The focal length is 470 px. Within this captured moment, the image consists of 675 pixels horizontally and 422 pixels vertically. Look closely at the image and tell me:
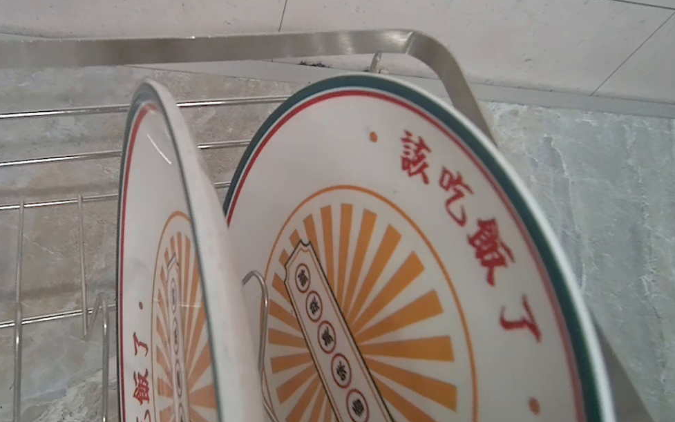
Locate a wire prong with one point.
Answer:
(261, 334)

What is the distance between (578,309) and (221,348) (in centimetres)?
6.9

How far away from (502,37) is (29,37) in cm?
38.1

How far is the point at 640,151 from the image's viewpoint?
17.47 inches

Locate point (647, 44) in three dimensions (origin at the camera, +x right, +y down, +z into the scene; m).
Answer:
(0.254, -0.132, 0.453)

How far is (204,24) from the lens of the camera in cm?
35.0

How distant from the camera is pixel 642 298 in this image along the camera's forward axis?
36.6cm

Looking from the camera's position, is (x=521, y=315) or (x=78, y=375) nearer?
(x=521, y=315)

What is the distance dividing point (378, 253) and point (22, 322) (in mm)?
195

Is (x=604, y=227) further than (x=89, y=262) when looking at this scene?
Yes

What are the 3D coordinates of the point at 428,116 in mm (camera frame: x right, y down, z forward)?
(22, -23, 127)

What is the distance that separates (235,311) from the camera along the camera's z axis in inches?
2.86

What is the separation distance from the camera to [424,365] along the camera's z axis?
13.8cm

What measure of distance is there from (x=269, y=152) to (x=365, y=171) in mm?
51

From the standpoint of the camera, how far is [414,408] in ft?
0.46

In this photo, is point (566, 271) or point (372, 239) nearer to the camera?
point (566, 271)

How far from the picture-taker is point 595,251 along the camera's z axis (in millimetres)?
373

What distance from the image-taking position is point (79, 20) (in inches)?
12.74
